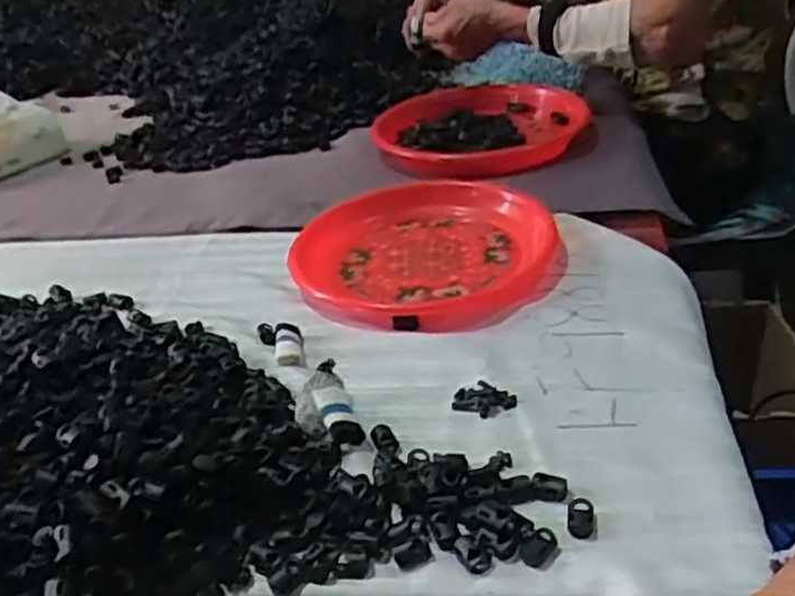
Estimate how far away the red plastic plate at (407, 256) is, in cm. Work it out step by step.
Opposite edges: (286, 258), (563, 256)
True size ≈ 24.1 cm
Size in pixels = √((563 − 286)² + (258 − 256)²) = 277 px
Focal length ≈ 740 px
Distance from the camera = focal length × true size / size in pixels = 740 × 24.1 / 277 = 64.4 cm
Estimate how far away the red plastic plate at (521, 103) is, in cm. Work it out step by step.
Opposite edges: (370, 137), (590, 124)
True size ≈ 23.3 cm
Size in pixels = √((590 − 370)² + (137 − 124)²) = 220 px
Distance from the camera = focal length × true size / size in pixels = 740 × 23.3 / 220 = 78.4 cm
